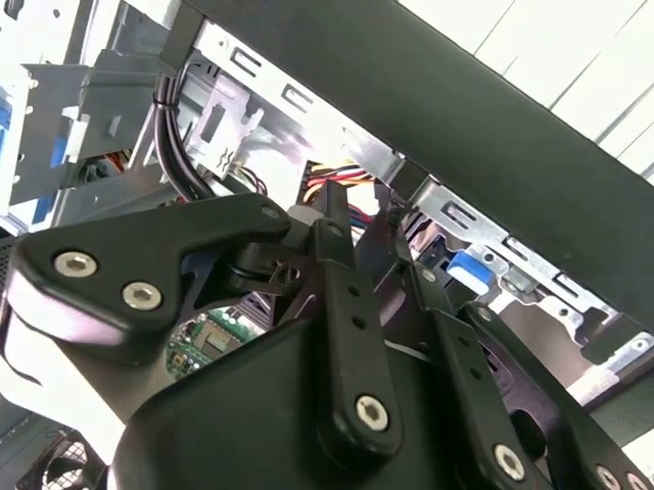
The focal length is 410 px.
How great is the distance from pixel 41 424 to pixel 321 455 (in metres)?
0.420

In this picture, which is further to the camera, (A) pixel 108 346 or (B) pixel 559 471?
(B) pixel 559 471

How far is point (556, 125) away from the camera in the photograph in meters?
0.120

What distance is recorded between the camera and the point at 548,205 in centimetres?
12.8

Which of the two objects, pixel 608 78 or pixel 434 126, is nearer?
pixel 434 126

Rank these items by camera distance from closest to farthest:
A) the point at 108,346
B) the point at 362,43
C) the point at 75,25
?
the point at 108,346
the point at 362,43
the point at 75,25

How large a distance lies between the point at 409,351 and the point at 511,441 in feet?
0.094

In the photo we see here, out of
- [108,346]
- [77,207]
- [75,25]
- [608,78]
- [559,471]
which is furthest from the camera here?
[608,78]

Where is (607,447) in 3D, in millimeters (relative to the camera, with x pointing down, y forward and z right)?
(45, 89, 62)

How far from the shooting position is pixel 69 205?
20.2 cm

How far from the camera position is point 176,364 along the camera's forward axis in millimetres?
410

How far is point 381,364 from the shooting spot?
74 mm

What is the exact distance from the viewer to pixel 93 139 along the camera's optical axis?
0.259 meters

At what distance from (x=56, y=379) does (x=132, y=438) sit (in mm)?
24

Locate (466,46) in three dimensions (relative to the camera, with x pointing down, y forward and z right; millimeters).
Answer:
(-131, 268, 94)

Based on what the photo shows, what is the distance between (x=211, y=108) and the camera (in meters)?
0.262

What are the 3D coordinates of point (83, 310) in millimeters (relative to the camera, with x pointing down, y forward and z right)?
(11, 62, -38)

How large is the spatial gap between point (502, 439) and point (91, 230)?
3.29 inches

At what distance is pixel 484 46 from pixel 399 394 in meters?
0.261

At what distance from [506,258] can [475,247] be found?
12 mm

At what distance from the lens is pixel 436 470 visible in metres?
0.069

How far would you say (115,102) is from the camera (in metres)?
0.257

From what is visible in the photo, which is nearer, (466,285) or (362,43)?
(362,43)
